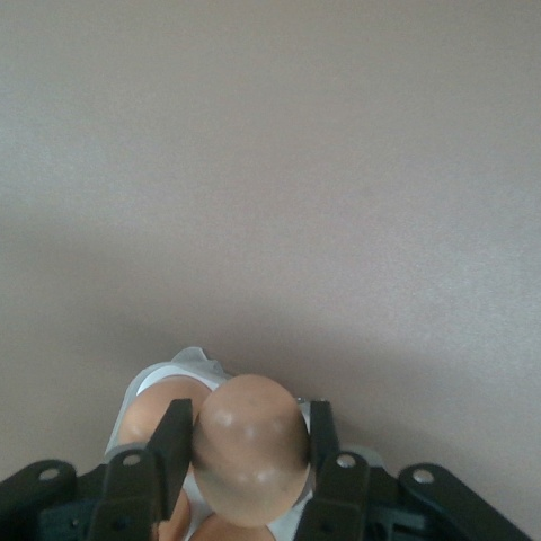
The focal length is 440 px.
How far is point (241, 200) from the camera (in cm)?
24.4
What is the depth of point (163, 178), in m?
0.256
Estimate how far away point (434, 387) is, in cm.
21.1
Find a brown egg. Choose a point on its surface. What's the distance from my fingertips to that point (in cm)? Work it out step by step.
Where the fingertips would meet: pixel (253, 431), depth ≈ 16.4 cm
Brown egg: pixel (142, 416), depth ≈ 17.8 cm
Forward = object depth - fingertip depth = 17.8 - 16.4 = 1.4 cm
Right of the fingertips ≈ -4.6 cm
Down from the fingertips ≈ -0.1 cm
Distance = √(forward² + right² + down²) = √(1.4² + (-4.6)² + (-0.1)²) = 4.8 cm
